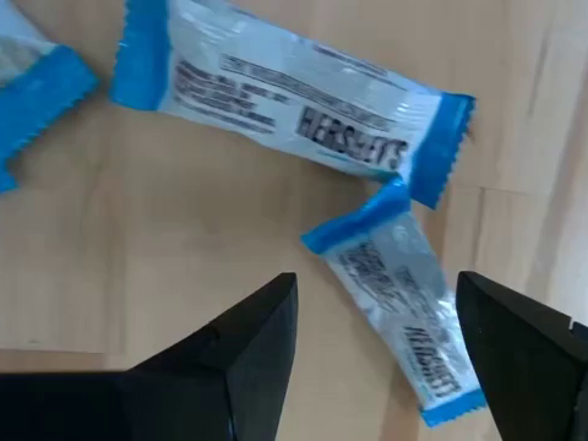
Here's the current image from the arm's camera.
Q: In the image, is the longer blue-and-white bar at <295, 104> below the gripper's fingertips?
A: no
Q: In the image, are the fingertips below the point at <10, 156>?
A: yes
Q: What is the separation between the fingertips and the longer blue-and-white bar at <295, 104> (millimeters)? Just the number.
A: 54
